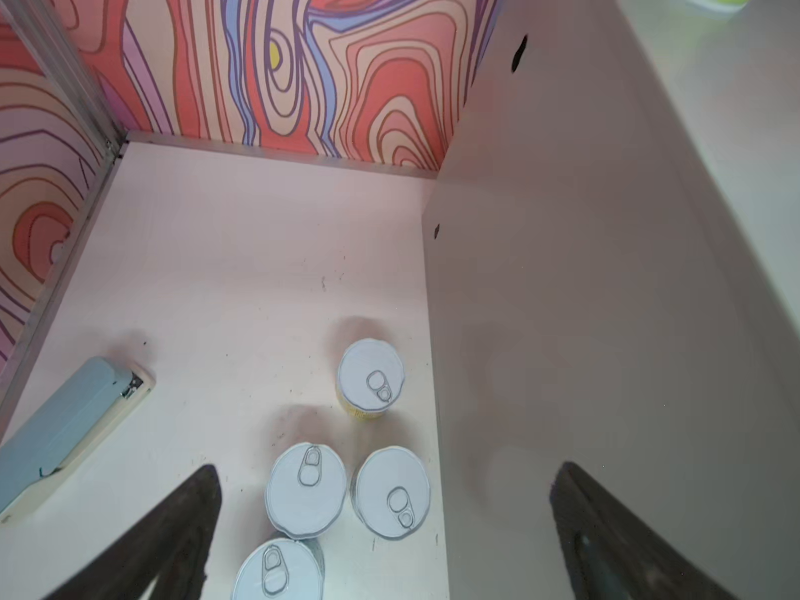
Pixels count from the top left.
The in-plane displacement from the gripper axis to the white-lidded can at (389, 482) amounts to 0.7 cm to the right and 21.0 cm down.
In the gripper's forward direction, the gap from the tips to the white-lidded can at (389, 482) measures 15.3 cm.
